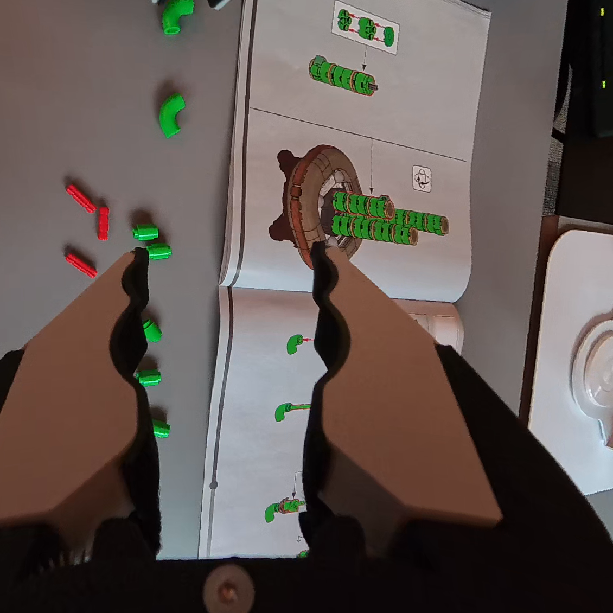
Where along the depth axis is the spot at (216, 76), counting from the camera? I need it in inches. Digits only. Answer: 8.5
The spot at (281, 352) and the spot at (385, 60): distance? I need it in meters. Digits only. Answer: 0.187
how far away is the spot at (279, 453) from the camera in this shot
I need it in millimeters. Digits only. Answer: 266
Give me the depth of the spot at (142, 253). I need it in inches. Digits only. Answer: 4.8
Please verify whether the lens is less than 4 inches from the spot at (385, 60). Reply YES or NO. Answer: NO
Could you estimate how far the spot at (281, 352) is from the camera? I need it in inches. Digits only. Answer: 9.9
